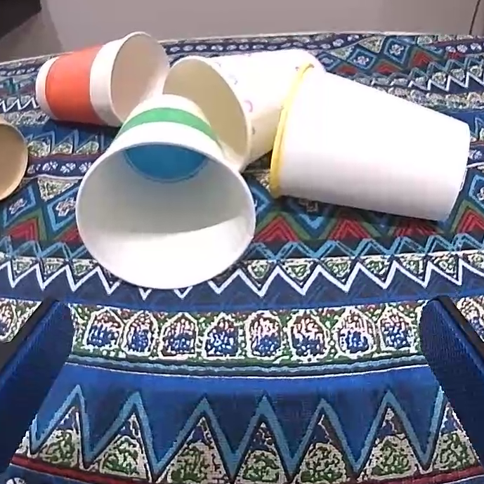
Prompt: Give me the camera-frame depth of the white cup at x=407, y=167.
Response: ~7.4 in.

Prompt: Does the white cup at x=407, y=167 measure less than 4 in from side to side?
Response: Yes.

